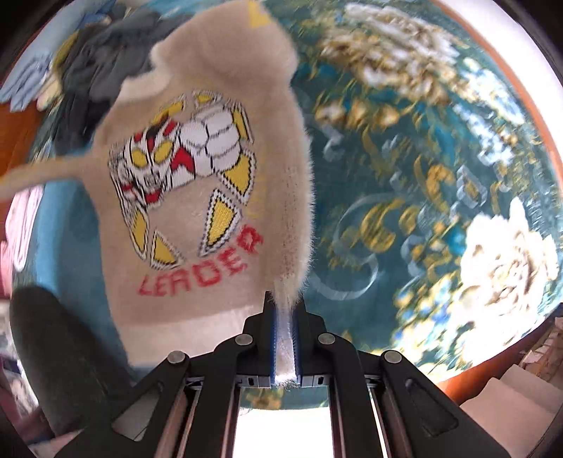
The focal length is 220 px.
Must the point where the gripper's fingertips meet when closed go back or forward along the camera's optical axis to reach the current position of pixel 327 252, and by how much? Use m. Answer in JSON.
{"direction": "forward", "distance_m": 0.097}

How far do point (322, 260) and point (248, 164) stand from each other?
0.411 feet

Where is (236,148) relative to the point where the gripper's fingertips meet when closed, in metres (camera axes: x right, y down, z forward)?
(-0.036, -0.111, 0.029)

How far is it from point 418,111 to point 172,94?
12.79 inches

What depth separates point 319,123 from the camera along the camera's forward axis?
240mm

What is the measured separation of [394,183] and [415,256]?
90 millimetres

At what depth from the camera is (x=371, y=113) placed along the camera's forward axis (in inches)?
9.19

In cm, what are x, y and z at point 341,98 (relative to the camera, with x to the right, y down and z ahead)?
(8.4, -19.5, 23.7)

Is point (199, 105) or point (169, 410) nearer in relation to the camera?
point (169, 410)

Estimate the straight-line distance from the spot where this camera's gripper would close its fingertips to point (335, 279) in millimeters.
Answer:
111

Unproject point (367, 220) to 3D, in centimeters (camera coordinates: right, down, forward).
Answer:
(9.7, -2.4, 22.3)

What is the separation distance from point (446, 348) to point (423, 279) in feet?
0.372

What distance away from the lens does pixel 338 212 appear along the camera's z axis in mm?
228

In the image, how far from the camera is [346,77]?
236mm

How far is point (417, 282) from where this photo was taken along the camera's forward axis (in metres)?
0.212

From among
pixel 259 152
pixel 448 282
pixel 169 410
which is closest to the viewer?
pixel 169 410

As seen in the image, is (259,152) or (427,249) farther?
(427,249)

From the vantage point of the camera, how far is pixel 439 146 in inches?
8.60

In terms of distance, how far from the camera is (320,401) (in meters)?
0.212

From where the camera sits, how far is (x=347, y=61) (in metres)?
0.236

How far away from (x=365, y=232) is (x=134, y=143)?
0.260 meters

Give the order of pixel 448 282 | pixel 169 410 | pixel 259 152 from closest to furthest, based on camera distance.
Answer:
pixel 169 410
pixel 259 152
pixel 448 282

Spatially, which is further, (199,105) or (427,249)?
(427,249)

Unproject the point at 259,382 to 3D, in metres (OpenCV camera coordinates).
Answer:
(-0.007, 0.051, 0.066)

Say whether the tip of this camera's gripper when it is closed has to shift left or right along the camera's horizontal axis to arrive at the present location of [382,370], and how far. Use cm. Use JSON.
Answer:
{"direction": "right", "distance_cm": 3.5}

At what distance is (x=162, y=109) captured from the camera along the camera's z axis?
0.534 feet

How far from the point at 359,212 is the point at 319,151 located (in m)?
0.087
